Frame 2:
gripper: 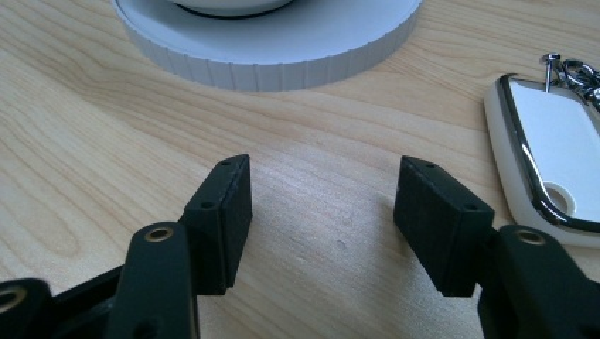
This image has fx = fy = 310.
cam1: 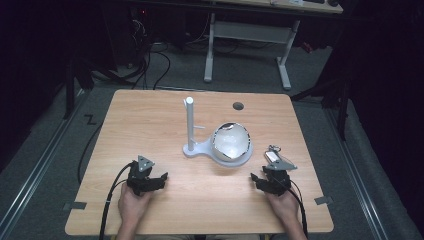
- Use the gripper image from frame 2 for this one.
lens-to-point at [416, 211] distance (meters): 0.082
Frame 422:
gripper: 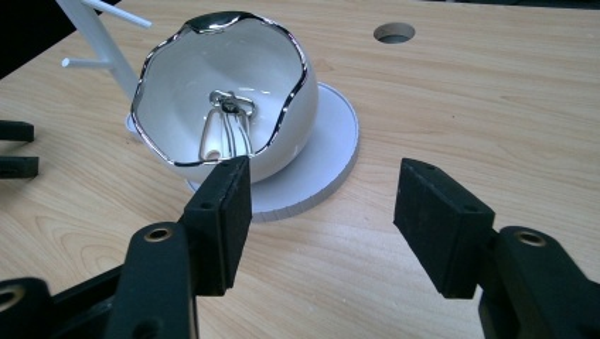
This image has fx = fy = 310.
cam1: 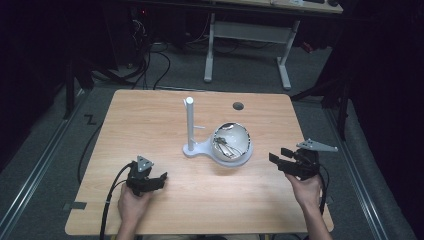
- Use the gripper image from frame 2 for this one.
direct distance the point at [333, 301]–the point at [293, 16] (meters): 0.122
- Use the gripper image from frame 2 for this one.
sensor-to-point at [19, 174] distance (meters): 0.116
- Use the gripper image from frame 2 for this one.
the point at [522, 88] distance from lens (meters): 0.119
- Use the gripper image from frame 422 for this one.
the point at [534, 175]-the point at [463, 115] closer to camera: point at [534, 175]
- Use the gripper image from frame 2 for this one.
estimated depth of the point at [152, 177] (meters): 0.115
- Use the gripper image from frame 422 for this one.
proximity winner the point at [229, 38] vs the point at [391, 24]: point at [229, 38]
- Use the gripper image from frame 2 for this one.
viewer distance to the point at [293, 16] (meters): 0.142
